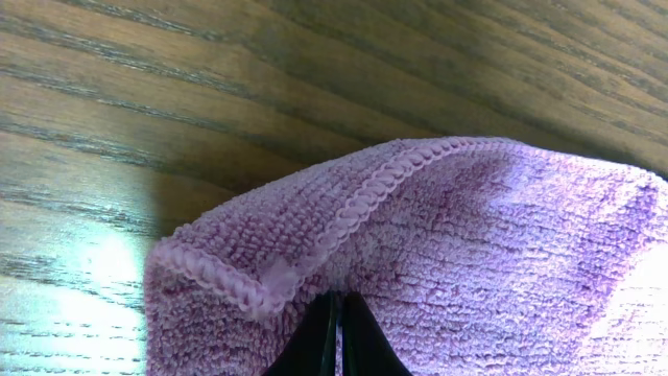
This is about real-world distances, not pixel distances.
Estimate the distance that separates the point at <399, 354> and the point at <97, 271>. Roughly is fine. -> 9 centimeters
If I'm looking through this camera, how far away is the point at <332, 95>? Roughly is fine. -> 9 centimeters
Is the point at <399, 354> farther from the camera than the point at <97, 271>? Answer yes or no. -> Yes
